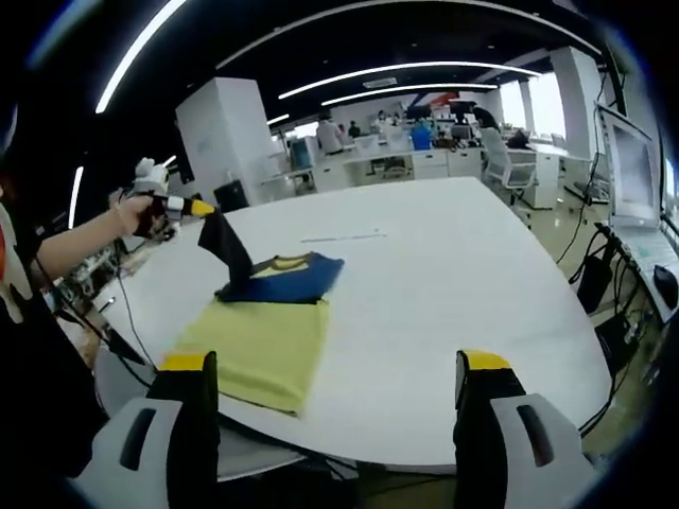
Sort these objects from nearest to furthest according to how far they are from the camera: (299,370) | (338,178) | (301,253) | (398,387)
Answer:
(398,387), (299,370), (301,253), (338,178)

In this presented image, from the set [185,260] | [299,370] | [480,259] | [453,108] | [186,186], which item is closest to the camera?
[299,370]

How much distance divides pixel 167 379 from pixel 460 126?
468.5cm

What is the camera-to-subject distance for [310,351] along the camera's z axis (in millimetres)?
353

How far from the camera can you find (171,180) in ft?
14.955

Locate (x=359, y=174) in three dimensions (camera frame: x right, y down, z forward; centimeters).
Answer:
(34.8, -118.8, 312.9)

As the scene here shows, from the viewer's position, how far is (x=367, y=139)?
224.9 cm

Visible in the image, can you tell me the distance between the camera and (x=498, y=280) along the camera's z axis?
0.367 metres

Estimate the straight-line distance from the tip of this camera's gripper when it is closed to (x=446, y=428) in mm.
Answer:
206

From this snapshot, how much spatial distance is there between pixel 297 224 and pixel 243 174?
2.382 m

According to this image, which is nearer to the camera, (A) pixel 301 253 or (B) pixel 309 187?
(A) pixel 301 253

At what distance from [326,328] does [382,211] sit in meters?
0.550

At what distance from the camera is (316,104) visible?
17.260ft

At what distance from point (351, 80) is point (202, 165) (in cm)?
449.3

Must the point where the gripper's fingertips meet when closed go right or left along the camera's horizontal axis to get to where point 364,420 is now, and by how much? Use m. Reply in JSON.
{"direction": "right", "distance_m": 0.026}

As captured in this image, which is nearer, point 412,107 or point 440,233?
point 440,233

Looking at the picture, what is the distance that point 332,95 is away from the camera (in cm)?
509.4

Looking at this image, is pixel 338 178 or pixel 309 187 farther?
pixel 309 187

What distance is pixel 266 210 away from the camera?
125.7cm

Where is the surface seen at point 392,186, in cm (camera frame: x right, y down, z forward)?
(28.7, -35.2, 107.7)

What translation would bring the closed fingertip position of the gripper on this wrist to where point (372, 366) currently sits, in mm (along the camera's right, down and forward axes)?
(45, 110, 177)

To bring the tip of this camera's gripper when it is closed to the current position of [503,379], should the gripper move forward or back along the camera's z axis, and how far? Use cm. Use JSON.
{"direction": "back", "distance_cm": 6.3}

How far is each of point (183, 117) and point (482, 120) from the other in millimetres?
5331

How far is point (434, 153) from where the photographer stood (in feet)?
6.685

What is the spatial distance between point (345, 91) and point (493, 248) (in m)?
6.404

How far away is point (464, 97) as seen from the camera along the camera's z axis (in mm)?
4393

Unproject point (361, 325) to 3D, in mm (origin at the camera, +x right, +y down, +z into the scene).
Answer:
(46, 123, 383)
